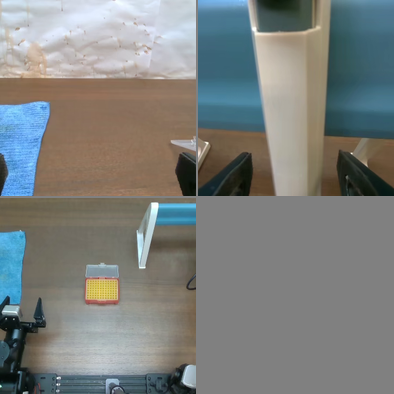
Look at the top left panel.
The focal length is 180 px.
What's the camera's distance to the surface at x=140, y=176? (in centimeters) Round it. 29 centimeters
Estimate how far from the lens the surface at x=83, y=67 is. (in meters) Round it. 0.61 meters
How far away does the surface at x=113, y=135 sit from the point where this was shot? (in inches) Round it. 15 inches
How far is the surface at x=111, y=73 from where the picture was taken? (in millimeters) 633 millimeters
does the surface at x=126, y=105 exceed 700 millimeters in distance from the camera No
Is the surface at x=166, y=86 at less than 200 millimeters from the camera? No
